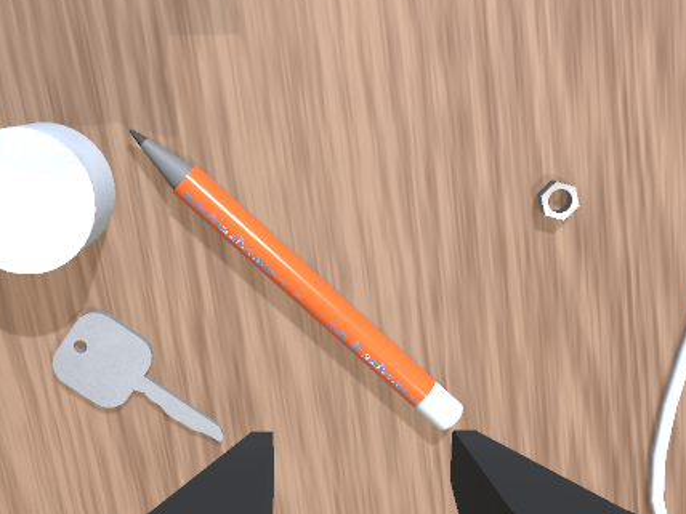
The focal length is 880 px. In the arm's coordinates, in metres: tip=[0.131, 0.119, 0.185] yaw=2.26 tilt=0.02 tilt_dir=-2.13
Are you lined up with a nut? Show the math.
Nut: pixel (566, 207)
Going straight down, the gripper lands at: (336, 276)
Error right in the image: about 0.065 m
Error up in the image: about 0.020 m
Image right, in the arm's axes = (cos(yaw), sin(yaw)) = (cos(2.26), sin(2.26)) = (-0.636, 0.772)
Image up, in the arm's axes = (-sin(yaw), cos(yaw)) = (-0.772, -0.636)
Move = error right * image right + error up * image up = 0.065 * (-0.636, 0.772) + 0.020 * (-0.772, -0.636) = (-0.057, 0.037) m
New position = tip + move = (0.131, 0.119) + (-0.057, 0.037) = (0.074, 0.156) m
Length of the move = sqrt((-0.057)^2 + 0.037^2) = 0.068 m
Lined up (within 0.02 m)? 0.068 >= 0.02, so no
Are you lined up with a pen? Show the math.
Pen: pixel (303, 285)
Going straight down, the gripper lands at: (336, 276)
Error right in the image: about -0.009 m
Error up in the image: about 0.000 m
Image right, in the arm's axes = (cos(yaw), sin(yaw)) = (cos(2.26), sin(2.26)) = (-0.636, 0.772)
Image up, in the arm's axes = (-sin(yaw), cos(yaw)) = (-0.772, -0.636)
Move = error right * image right + error up * image up = -0.009 * (-0.636, 0.772) + 0.000 * (-0.772, -0.636) = (0.006, -0.007) m
New position = tip + move = (0.131, 0.119) + (0.006, -0.007) = (0.137, 0.112) m
Length of the move = sqrt(0.006^2 + (-0.007)^2) = 0.009 m
Lined up (within 0.02 m)? 0.009 < 0.02, so yes
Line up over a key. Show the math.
Key: pixel (119, 369)
Going straight down, the gripper lands at: (336, 276)
Error right in the image: about -0.065 m
Error up in the image: about -0.027 m
Image right, in the arm's axes = (cos(yaw), sin(yaw)) = (cos(2.26), sin(2.26)) = (-0.636, 0.772)
Image up, in the arm's axes = (-sin(yaw), cos(yaw)) = (-0.772, -0.636)
Move = error right * image right + error up * image up = -0.065 * (-0.636, 0.772) + (-0.027) * (-0.772, -0.636) = (0.062, -0.033) m
New position = tip + move = (0.131, 0.119) + (0.062, -0.033) = (0.193, 0.086) m
Length of the move = sqrt(0.062^2 + (-0.033)^2) = 0.070 m
Lined up before moving (within 0.02 m)? 0.070 >= 0.02, so no
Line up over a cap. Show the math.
Cap: pixel (31, 196)
Going straight down, the gripper lands at: (336, 276)
Error right in the image: about -0.079 m
Error up in the image: about 0.028 m
Image right, in the arm's axes = (cos(yaw), sin(yaw)) = (cos(2.26), sin(2.26)) = (-0.636, 0.772)
Image up, in the arm's axes = (-sin(yaw), cos(yaw)) = (-0.772, -0.636)
Move = error right * image right + error up * image up = -0.079 * (-0.636, 0.772) + 0.028 * (-0.772, -0.636) = (0.029, -0.079) m
New position = tip + move = (0.131, 0.119) + (0.029, -0.079) = (0.160, 0.040) m
Length of the move = sqrt(0.029^2 + (-0.079)^2) = 0.084 m
Lined up before moving (within 0.02 m)? 0.084 >= 0.02, so no
